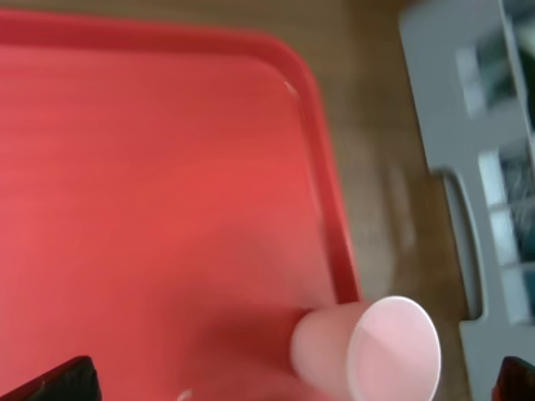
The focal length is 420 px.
- the red tray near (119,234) left/right of gripper: left
